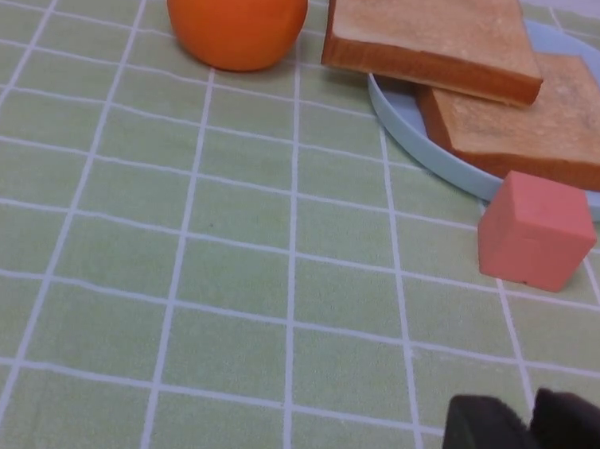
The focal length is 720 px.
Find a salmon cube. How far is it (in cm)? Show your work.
Position in the image: (533, 228)
Opposite edges: (481, 217), (592, 248)
Apparent size = √((592 - 481)² + (248 - 217)²) = 115 px
Physical size ≈ 4.9 cm
Distance = focal length · physical size / apparent size = 720 · 4.9 / 115 = 30.7 cm
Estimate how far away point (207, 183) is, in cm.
33.3
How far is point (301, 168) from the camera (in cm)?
35.4
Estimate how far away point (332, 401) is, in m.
0.262
